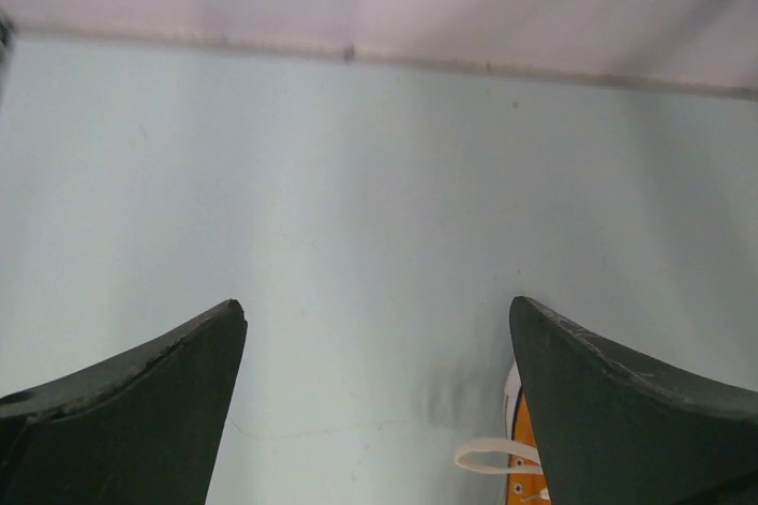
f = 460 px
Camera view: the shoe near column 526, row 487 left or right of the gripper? Right.
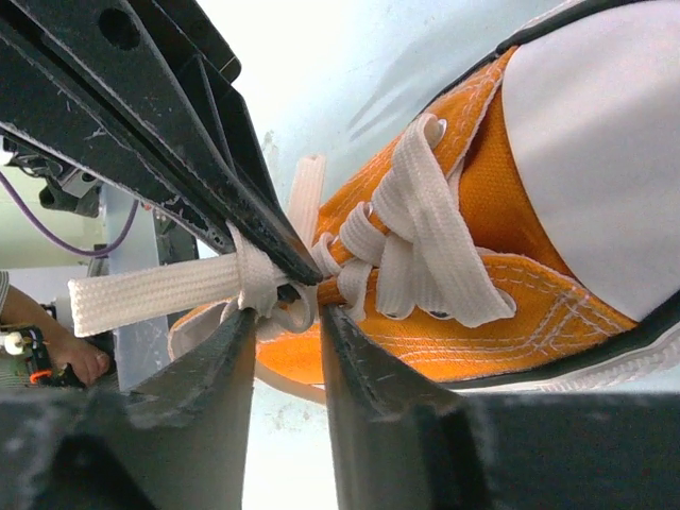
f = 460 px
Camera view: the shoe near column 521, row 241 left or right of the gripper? Right.
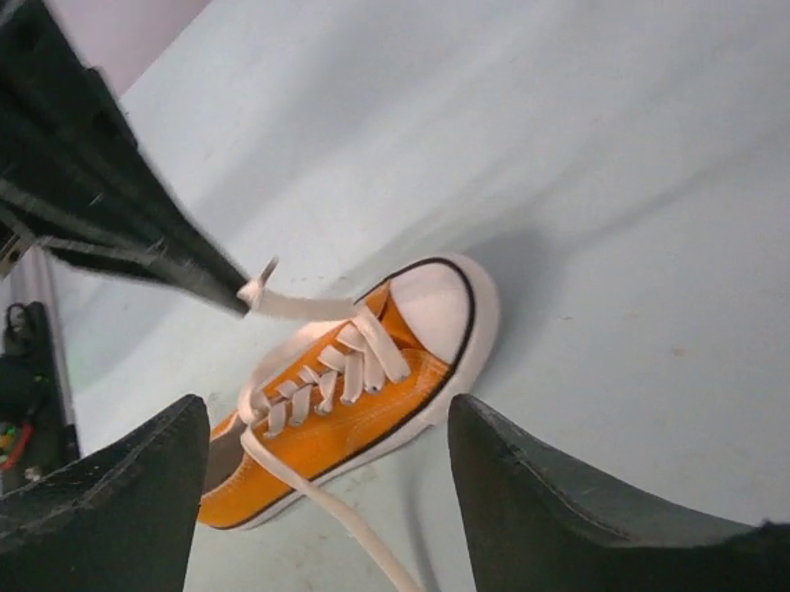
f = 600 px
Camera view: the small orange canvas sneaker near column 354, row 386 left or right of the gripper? Right.
